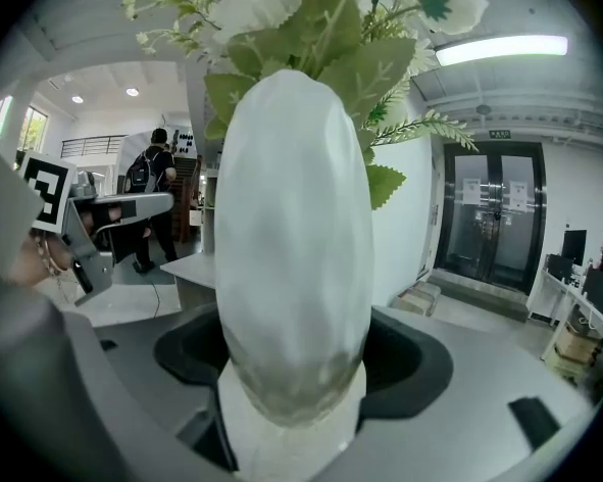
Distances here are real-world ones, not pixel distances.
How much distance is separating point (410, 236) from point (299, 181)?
1691 millimetres

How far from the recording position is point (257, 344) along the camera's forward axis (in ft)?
0.173

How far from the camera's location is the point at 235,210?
49 mm

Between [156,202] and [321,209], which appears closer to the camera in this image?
[321,209]

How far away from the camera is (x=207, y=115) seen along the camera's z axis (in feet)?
7.390

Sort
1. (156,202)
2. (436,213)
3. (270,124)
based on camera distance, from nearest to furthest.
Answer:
(270,124) → (156,202) → (436,213)

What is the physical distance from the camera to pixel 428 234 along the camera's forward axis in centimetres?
178.3

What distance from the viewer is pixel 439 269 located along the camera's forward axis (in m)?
2.355

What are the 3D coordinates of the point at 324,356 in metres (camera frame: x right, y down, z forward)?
(0.009, 0.046, 0.053)

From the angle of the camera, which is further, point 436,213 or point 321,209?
point 436,213

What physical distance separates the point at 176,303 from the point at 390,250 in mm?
1651

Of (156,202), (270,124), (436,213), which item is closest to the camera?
(270,124)

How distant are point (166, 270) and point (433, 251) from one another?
3316 mm

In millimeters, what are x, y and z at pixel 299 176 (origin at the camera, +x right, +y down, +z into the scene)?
(-1, -20, 46)

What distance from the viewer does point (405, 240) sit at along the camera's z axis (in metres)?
1.288

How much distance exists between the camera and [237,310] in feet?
0.172

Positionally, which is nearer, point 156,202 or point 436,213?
point 156,202

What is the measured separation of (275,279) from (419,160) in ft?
6.269

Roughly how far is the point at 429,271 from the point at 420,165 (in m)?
1.795

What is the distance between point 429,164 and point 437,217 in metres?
1.102

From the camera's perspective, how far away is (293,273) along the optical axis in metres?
0.048

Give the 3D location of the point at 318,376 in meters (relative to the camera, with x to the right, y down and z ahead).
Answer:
(0.008, 0.059, 0.055)

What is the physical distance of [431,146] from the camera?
143.8cm
